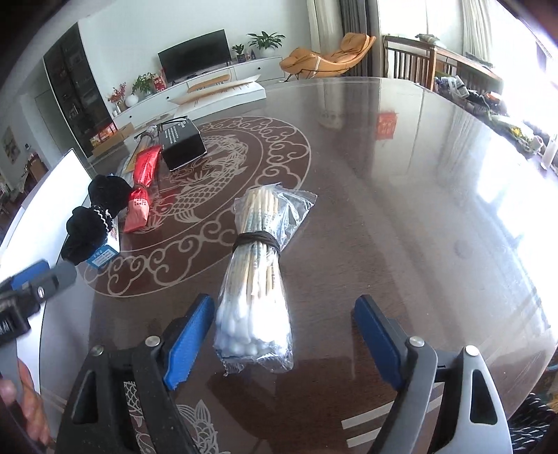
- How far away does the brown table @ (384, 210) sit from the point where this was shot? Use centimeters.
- about 16.3 cm
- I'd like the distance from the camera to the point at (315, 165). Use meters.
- about 0.208 m
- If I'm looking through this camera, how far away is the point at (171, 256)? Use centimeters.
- about 16.5 cm
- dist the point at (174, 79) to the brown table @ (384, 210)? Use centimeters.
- about 309.1 cm
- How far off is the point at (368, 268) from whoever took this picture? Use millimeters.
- about 135 mm
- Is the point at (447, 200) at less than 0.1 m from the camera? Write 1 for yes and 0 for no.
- 0
